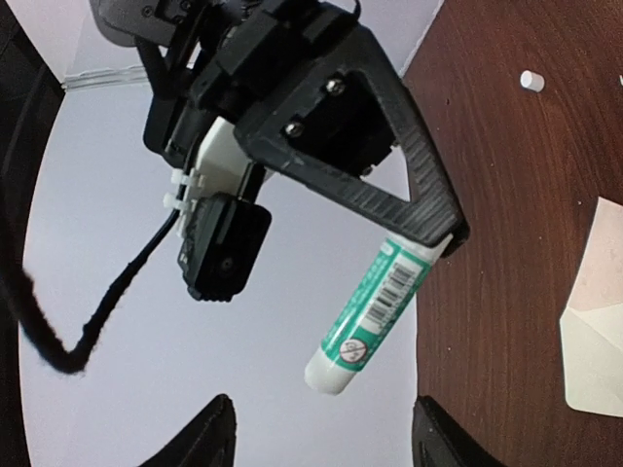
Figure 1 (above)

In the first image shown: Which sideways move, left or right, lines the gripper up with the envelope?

right

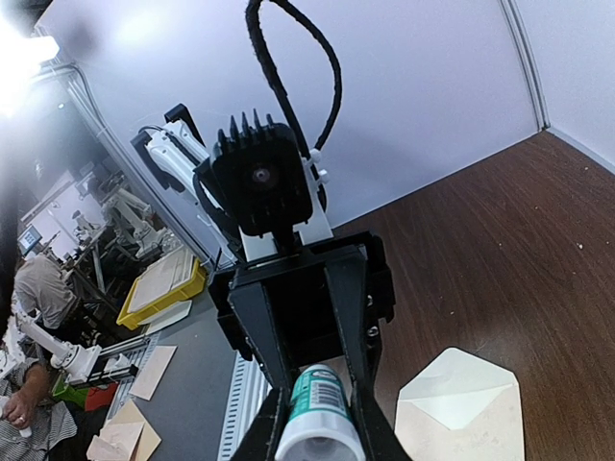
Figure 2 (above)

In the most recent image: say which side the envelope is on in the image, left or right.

right

